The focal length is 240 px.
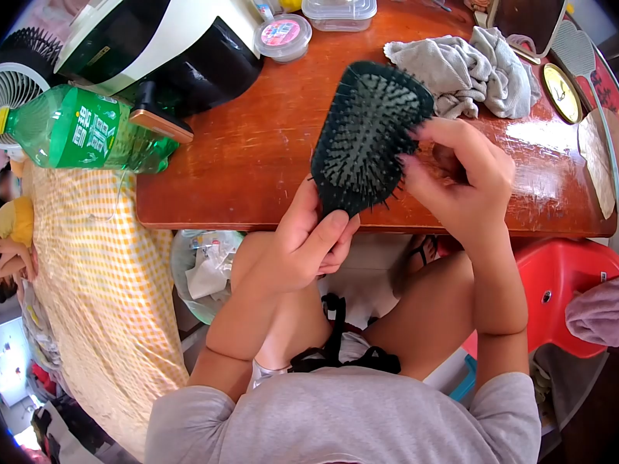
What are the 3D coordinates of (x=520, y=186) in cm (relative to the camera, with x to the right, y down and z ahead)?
(33.4, -7.2, 26.0)

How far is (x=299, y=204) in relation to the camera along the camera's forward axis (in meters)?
0.189

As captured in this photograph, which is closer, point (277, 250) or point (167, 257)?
point (277, 250)

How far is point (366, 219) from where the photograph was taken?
31.0cm

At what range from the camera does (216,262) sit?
58.6cm

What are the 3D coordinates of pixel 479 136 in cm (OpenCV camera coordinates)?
(10.1, -5.7, 10.6)

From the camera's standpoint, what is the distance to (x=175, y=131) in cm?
28.1

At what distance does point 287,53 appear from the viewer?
27.2 cm

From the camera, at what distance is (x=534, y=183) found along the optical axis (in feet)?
0.826

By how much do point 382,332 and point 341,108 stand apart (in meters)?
0.428

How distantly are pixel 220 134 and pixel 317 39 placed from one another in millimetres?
225

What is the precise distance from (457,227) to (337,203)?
95mm

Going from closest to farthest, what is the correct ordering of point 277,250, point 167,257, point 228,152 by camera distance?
point 277,250 → point 228,152 → point 167,257

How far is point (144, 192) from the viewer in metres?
0.375

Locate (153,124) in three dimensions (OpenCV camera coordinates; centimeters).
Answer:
(-20.4, -14.0, 23.7)

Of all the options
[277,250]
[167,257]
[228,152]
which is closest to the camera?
[277,250]

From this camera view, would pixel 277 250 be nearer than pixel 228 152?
Yes

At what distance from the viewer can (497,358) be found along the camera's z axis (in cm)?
19.1

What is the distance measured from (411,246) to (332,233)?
581 millimetres

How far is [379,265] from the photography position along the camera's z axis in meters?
0.750

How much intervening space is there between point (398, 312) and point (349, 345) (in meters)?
0.112

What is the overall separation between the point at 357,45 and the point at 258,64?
0.524ft
